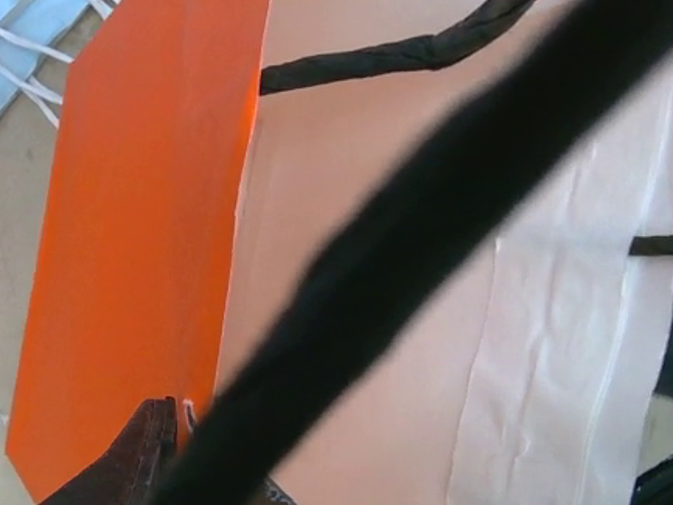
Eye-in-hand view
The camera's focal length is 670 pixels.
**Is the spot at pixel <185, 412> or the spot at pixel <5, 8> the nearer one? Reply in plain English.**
Should be the spot at pixel <185, 412>.

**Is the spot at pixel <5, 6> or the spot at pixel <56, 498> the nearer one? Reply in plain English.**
Should be the spot at pixel <56, 498>.

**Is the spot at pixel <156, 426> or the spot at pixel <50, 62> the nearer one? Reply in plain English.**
Should be the spot at pixel <156, 426>.

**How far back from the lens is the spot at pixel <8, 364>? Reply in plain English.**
Looks like 355 mm.

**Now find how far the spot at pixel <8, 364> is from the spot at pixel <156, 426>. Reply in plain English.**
They're about 287 mm apart.

